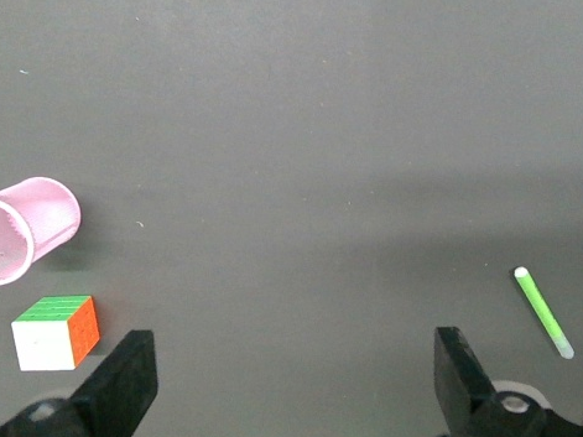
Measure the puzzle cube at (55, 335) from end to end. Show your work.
True span ≈ 8.5 cm
Edges: (52, 296), (59, 370)
Span in pixels = √((59 − 52)² + (370 − 296)²) = 74 px
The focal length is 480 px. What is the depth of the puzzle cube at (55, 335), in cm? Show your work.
Distance = focal length × true span ÷ span in pixels = 480 × 8.5 ÷ 74 = 55.1 cm
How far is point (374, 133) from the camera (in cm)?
52.2
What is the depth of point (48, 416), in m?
0.105
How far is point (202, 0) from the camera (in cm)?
49.4
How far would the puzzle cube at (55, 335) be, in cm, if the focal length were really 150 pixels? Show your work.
Distance = focal length × true span ÷ span in pixels = 150 × 8.5 ÷ 74 = 17.2 cm
